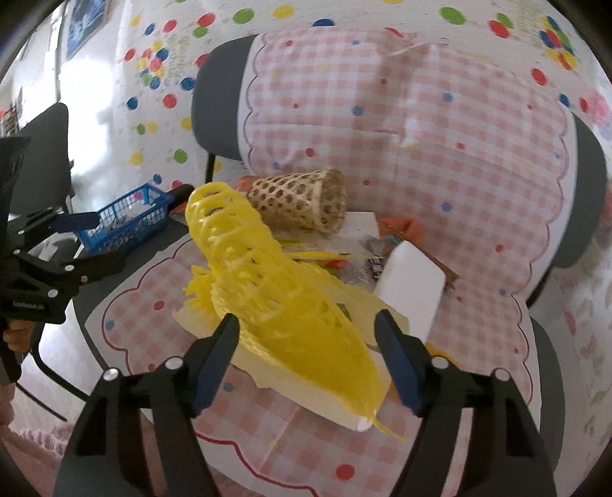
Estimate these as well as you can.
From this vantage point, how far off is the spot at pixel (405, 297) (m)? I'd say 0.216 m.
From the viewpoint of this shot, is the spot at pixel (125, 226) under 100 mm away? no
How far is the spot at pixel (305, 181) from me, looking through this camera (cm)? The camera is 29.1 cm from the spot at pixel (305, 181).
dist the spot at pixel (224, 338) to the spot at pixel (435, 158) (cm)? Around 32.3 cm, point to point.
